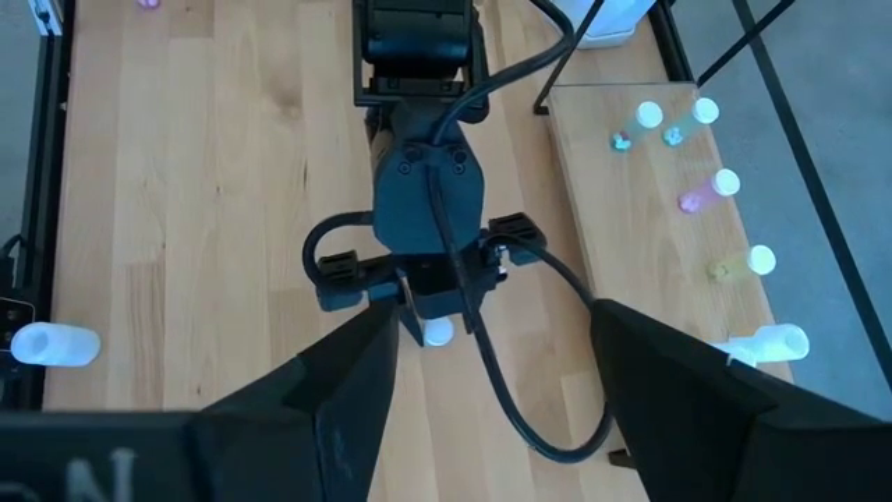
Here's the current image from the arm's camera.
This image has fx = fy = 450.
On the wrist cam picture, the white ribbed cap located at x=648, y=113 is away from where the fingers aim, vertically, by 2 centimetres up.
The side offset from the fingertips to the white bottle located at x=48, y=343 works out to 32 centimetres to the left.
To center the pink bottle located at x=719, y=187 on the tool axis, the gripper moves 26 centimetres to the right and 5 centimetres down.
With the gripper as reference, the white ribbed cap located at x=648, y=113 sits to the right.
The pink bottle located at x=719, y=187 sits 43 centimetres from the gripper's fingertips.
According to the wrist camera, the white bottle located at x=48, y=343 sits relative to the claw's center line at 14 centimetres down.
